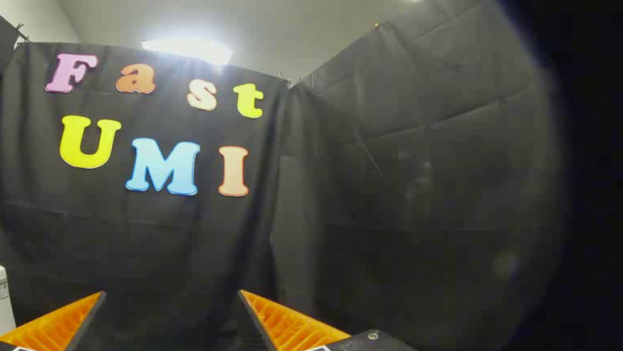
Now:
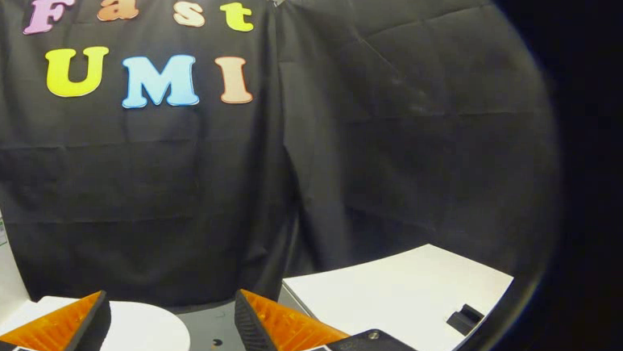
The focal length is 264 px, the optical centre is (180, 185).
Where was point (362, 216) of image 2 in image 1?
[327, 309]
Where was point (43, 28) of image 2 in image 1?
[64, 88]
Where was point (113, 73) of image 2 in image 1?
[122, 150]
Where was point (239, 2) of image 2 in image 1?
[253, 82]
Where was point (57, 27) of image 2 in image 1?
[77, 89]
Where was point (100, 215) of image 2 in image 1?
[90, 281]
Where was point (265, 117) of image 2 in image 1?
[257, 210]
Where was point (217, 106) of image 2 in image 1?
[213, 197]
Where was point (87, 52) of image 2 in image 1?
[101, 123]
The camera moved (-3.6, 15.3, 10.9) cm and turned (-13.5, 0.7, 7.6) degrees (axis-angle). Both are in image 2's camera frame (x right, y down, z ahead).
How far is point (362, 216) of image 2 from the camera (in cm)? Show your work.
Match in image 1: (327, 309)
Lens distortion: too large to triangulate
Depth ≈ 75.4 cm
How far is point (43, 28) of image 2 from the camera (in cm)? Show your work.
Match in image 1: (64, 88)
Lens distortion: too large to triangulate
Depth ≈ 109.0 cm
